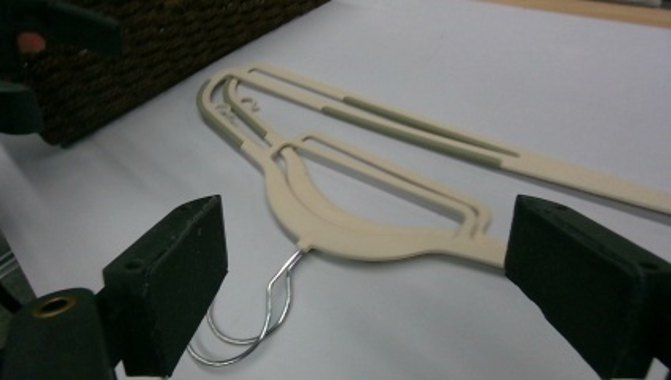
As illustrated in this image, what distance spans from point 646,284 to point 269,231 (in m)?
0.19

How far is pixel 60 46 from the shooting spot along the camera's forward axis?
0.27m

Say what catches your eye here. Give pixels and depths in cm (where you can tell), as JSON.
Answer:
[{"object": "hangers", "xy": [356, 214]}, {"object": "basket", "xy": [159, 48], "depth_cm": 32.7}]

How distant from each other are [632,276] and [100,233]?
0.28 m

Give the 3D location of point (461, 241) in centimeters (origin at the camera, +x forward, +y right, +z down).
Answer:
(19.6, 7.3, 2.9)

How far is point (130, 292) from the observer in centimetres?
6.2

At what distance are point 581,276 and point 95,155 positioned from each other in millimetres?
348

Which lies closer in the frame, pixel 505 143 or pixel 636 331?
pixel 636 331

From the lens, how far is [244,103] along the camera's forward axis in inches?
12.71

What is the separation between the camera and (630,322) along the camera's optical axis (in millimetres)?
64

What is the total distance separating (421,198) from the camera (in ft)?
0.73

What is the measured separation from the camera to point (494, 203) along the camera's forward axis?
0.21 meters

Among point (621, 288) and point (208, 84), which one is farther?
point (208, 84)

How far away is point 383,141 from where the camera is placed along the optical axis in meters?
0.26

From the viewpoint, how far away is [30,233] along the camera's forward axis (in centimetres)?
24.5

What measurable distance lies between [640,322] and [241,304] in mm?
170

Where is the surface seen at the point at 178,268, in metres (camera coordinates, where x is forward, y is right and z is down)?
(0.072, -0.033, 0.016)

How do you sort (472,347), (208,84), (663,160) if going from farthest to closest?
(208,84), (663,160), (472,347)
